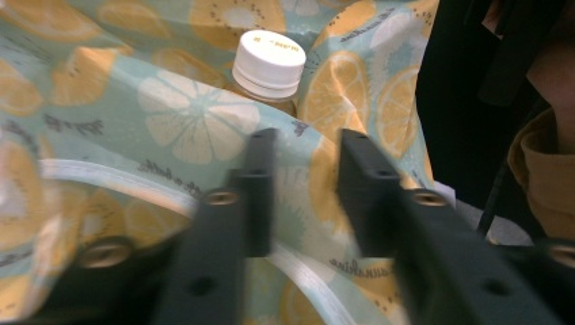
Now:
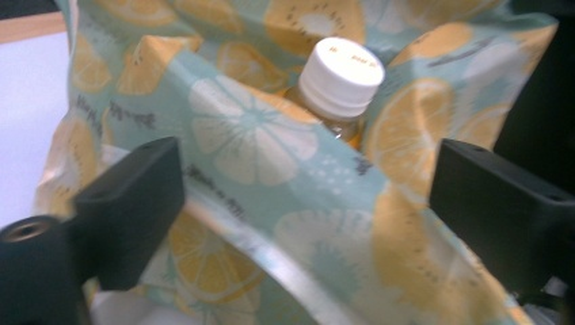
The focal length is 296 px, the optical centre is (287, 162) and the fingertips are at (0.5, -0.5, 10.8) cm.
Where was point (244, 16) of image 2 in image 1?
[170, 20]
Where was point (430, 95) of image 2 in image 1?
[344, 66]
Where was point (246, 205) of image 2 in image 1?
[203, 184]
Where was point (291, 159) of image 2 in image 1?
[239, 135]
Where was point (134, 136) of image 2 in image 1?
[79, 144]
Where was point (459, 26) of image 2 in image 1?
[364, 3]
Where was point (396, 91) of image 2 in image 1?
[317, 67]
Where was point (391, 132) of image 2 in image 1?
[318, 102]
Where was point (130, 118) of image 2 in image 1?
[72, 128]
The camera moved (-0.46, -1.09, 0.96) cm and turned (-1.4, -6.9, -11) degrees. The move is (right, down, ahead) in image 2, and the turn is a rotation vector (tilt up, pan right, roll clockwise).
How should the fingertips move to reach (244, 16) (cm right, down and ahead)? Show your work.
In image 1: (170, 20)
Lens distortion: small, but the parallax is too slight for a reliable depth
Estimated depth ≈ 13.1 cm
Right of the camera = (x - centre x) × depth / focal length = (244 - 287) × 13.1 / 296 = -1.9 cm
Down from the camera = (y - centre y) × depth / focal length = (16 - 162) × 13.1 / 296 = -6.5 cm
Offset = (right, down, depth) - fingertips = (-1.9, -6.5, 13.1) - (0.5, -0.5, 10.8) = (-2.4, -6.0, 2.3) cm
If I closed now, would that point be between the fingertips? no
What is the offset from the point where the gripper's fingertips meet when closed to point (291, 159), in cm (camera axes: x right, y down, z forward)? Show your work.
In image 1: (239, 135)
Lens distortion: small
Without the rotation = (239, 135) rotated by (1.4, 6.9, 11) degrees = (281, 123)
Disparity in y = 123 - 159 = -36 px
Pixels from centre = 123 - 162 = -39 px
Depth = (focal length × move down - pixels from centre × move ahead) / disparity = (296 × (-1.09) - (-39) × 0.96) / (-36) = (-322.64 - (-37.44)) / (-36) = -285.2 / (-36) = 7.9 cm
Right of the camera = (x - centre x) × depth / focal length = (291 - 287) × 7.9 / 296 = 0.1 cm
Down from the camera = (y - centre y) × depth / focal length = (159 - 162) × 7.9 / 296 = -0.1 cm
Offset = (right, down, depth) - fingertips = (0.1, -0.1, 7.9) - (0.5, -0.5, 10.8) = (-0.4, 0.4, -2.9) cm
If I closed now, would that point be between the fingertips? maybe
